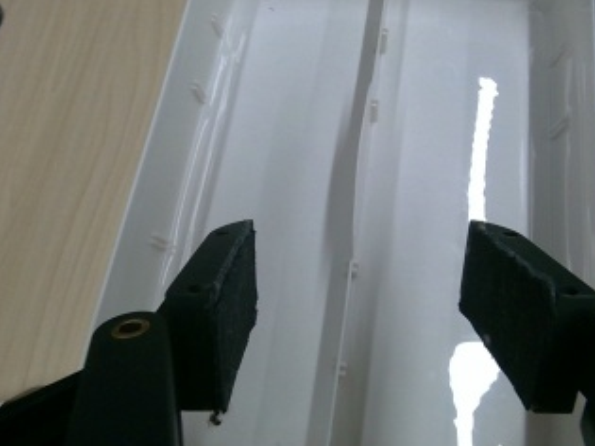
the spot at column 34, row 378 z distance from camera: 284 mm.
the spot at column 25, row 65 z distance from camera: 366 mm.
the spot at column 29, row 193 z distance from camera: 326 mm.
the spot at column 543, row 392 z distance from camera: 73 mm.
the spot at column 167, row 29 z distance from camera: 359 mm.
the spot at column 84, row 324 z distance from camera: 290 mm.
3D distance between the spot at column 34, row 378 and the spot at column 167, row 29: 288 mm.
